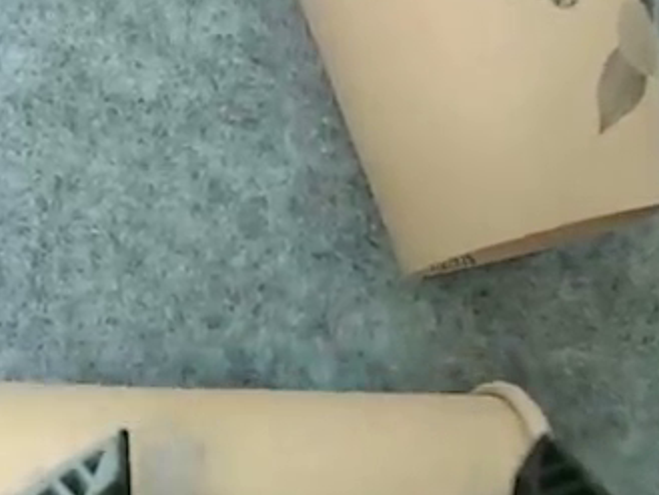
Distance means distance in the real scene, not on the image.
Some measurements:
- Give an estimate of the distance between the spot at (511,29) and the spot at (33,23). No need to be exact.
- 0.10 m
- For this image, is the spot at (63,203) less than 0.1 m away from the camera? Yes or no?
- no
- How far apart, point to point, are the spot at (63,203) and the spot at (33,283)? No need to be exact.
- 0.02 m
